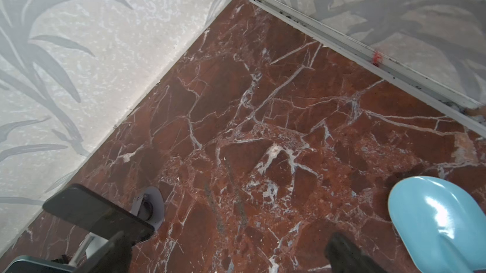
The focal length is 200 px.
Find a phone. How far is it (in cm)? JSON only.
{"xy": [78, 205], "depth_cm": 27.2}
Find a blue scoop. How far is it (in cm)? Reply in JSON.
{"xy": [451, 240], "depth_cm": 19.1}
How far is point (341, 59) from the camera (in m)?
0.308
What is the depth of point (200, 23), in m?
0.510
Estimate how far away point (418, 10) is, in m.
0.239
